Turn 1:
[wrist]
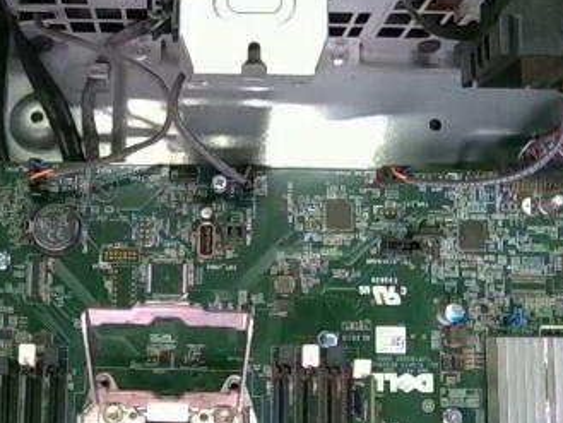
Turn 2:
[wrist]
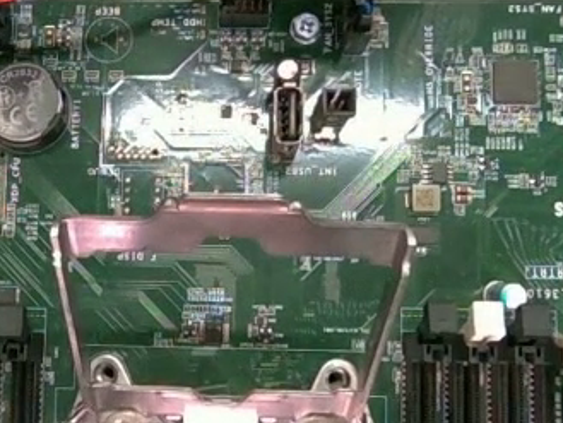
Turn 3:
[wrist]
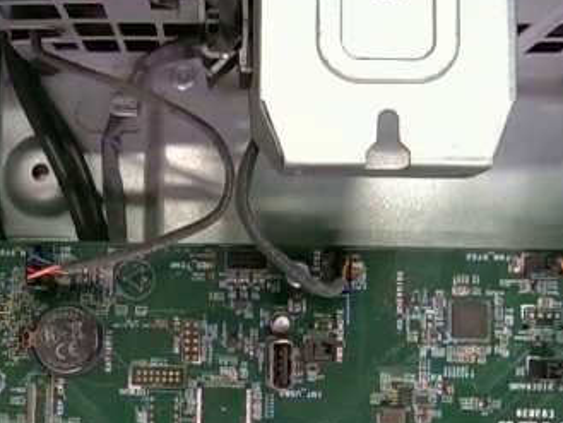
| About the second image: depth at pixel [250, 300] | 7 inches |
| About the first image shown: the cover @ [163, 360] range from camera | 11 inches |
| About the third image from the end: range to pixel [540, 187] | 13 inches |
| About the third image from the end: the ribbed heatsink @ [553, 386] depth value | 11 inches |
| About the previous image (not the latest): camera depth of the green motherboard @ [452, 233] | 7 inches |
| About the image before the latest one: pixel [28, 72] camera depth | 6 inches |
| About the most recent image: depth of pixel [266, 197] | 9 inches |
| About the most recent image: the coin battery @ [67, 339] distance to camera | 8 inches |
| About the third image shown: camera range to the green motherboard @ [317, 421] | 8 inches |
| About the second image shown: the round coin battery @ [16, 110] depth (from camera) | 6 inches |
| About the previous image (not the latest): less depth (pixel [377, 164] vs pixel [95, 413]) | pixel [95, 413] |
